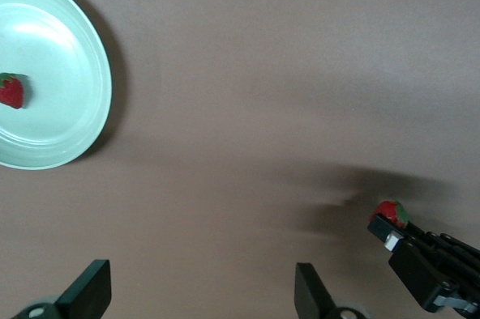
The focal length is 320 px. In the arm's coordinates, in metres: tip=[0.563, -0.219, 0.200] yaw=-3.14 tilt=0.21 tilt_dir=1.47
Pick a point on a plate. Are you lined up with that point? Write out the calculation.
Plate: at (24, 30)
Spot straight below the gripper: (217, 163)
Gap right in the picture: about -0.191 m
Gap up in the picture: about 0.145 m
Picture right, in the arm's axes = (cos(yaw), sin(yaw)) = (cos(-3.14), sin(-3.14)) = (-1.000, -0.002)
Picture up, in the arm's axes = (-sin(yaw), cos(yaw)) = (0.002, -1.000)
Move = gap right * picture right + gap up * picture up = -0.191 * (-1.000, -0.002) + 0.145 * (0.002, -1.000) = (0.191, -0.145) m
New position = tip + move = (0.563, -0.219) + (0.191, -0.145) = (0.754, -0.364) m
Distance to move = sqrt(0.191^2 + (-0.145)^2) = 0.240 m
Lined up (within 0.02 m)? 0.240 >= 0.02, so no
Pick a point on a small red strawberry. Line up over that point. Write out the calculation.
Small red strawberry: at (5, 87)
Spot straight below the gripper: (217, 163)
Gap right in the picture: about -0.208 m
Gap up in the picture: about 0.091 m
Picture right, in the arm's axes = (cos(yaw), sin(yaw)) = (cos(-3.14), sin(-3.14)) = (-1.000, -0.002)
Picture up, in the arm's axes = (-sin(yaw), cos(yaw)) = (0.002, -1.000)
Move = gap right * picture right + gap up * picture up = -0.208 * (-1.000, -0.002) + 0.091 * (0.002, -1.000) = (0.208, -0.091) m
New position = tip + move = (0.563, -0.219) + (0.208, -0.091) = (0.771, -0.310) m
Distance to move = sqrt(0.208^2 + (-0.091)^2) = 0.227 m
Lined up already (within 0.02 m)? 0.227 >= 0.02, so no
